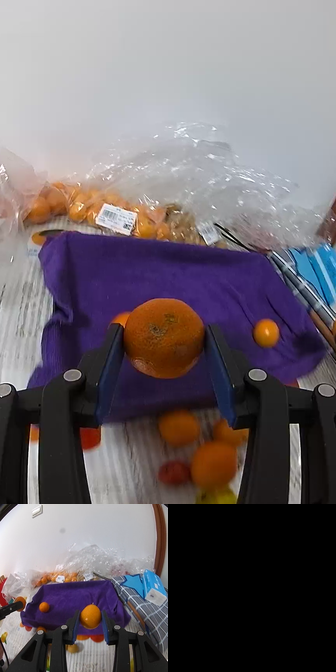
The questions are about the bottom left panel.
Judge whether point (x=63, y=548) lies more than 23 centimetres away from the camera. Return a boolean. true
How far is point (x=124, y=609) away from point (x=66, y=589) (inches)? 10.0 inches
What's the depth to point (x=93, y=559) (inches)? 16.2 inches
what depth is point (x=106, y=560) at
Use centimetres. 41.1 centimetres
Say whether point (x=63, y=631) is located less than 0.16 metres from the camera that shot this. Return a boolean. true
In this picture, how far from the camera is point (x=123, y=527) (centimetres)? 31.9 centimetres
